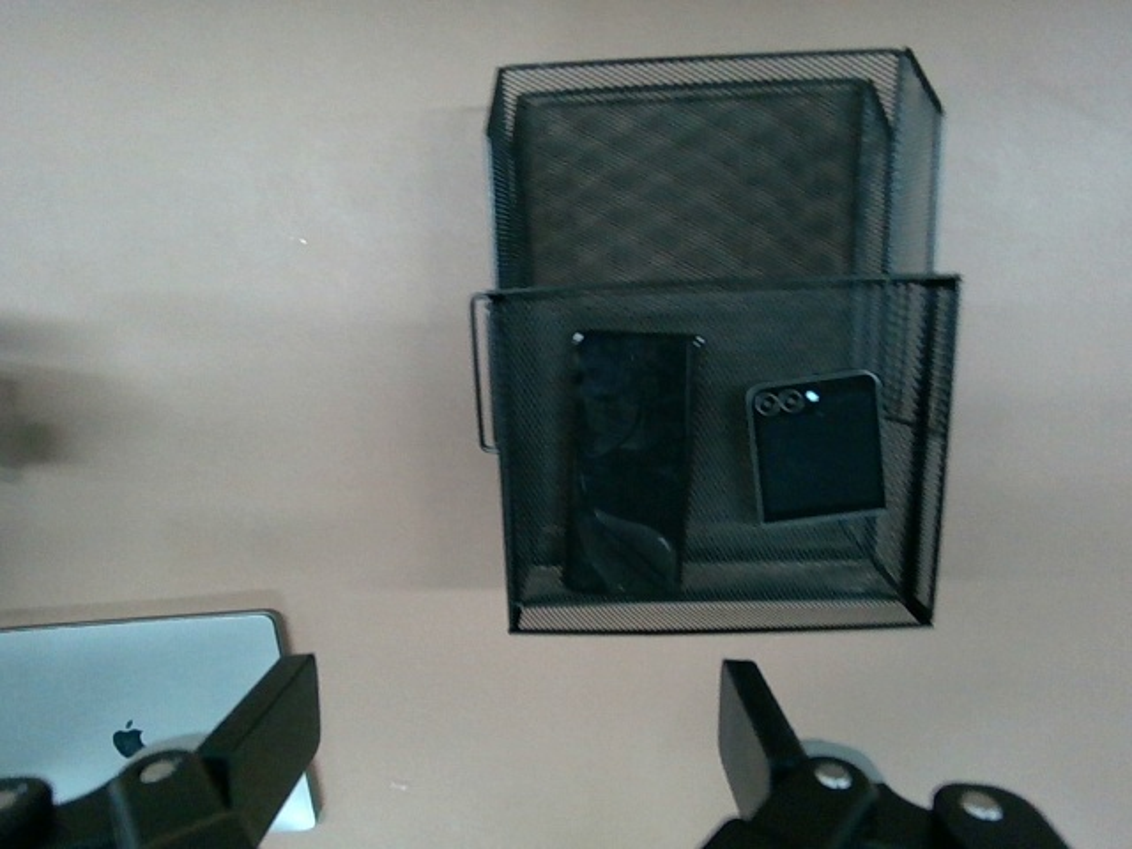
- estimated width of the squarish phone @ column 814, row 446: 6.9 centimeters.
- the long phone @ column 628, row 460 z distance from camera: 39.1 centimeters.
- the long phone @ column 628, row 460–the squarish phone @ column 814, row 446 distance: 10.3 centimeters.
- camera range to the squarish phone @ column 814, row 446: 38.0 centimeters.
